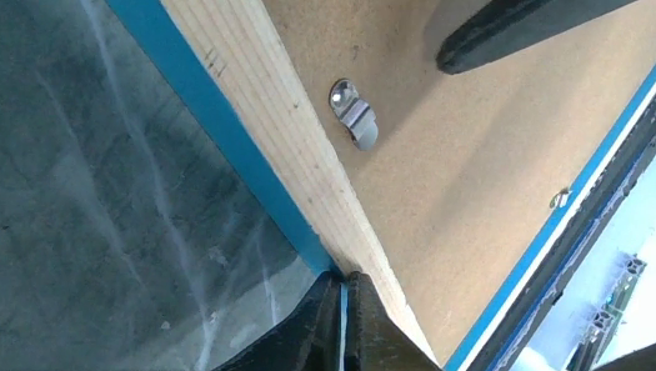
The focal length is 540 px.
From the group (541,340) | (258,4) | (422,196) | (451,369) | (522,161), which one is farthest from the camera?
(541,340)

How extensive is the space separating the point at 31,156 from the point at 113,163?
14 millimetres

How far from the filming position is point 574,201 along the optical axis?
11.93 inches

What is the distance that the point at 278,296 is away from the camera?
0.158 meters

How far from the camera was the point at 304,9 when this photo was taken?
0.354ft

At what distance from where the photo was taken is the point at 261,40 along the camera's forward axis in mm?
90

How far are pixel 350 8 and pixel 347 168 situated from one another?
4.0 centimetres

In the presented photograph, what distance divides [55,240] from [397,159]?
0.091m

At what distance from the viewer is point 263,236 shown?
0.142 meters

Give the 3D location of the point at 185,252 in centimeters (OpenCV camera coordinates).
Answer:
(-3.2, 1.6, 12.5)

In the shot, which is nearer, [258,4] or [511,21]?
[258,4]

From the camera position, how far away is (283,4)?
0.103m

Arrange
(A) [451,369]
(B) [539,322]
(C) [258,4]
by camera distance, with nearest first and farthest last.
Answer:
1. (C) [258,4]
2. (A) [451,369]
3. (B) [539,322]

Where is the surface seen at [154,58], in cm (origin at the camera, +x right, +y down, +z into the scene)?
(-3.0, -2.2, 9.6)

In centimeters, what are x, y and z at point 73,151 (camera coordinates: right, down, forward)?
(-4.3, -0.6, 9.6)

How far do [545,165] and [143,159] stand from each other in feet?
0.667

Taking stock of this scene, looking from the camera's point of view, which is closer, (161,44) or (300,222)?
(161,44)

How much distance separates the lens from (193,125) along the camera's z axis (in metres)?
0.112

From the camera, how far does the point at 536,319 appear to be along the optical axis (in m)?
0.437

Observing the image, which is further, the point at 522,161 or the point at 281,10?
the point at 522,161

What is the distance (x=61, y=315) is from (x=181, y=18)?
2.55 inches

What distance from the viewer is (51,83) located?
0.089m
